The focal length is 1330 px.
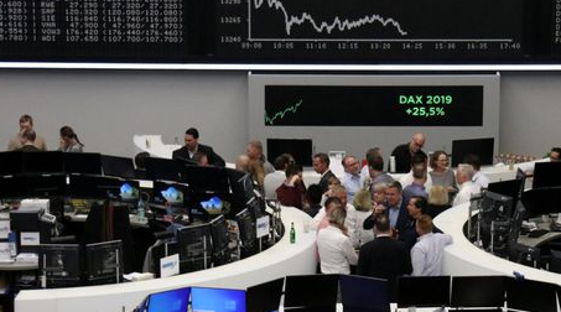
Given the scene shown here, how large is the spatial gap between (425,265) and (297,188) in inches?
127

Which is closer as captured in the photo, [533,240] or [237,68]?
[533,240]

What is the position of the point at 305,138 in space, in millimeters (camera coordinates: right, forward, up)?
(331, 17838, 240)

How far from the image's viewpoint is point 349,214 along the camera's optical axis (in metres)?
12.8

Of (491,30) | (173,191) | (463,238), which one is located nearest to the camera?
(463,238)

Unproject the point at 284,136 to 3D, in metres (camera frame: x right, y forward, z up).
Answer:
(0.05, 17.87, 0.26)

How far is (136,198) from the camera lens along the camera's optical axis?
1492 cm

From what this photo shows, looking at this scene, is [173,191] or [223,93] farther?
[223,93]

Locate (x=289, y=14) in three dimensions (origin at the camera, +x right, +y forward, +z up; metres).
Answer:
(0.12, 17.72, 1.87)

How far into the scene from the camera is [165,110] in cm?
1843

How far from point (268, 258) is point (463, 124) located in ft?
22.8

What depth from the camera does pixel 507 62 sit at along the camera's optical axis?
698 inches

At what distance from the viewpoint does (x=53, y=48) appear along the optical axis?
18.1 metres

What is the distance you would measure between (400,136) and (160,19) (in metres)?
3.56

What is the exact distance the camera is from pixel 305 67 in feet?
58.9

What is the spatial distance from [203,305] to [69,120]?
378 inches

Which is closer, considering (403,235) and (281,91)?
(403,235)

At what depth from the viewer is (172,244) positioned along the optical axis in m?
11.4

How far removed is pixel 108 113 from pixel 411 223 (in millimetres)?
6859

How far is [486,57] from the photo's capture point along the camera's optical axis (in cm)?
1768

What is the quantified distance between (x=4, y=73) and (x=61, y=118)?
3.19 feet

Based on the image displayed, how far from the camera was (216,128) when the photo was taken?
18433mm

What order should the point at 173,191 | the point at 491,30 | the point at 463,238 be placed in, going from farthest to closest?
the point at 491,30
the point at 173,191
the point at 463,238
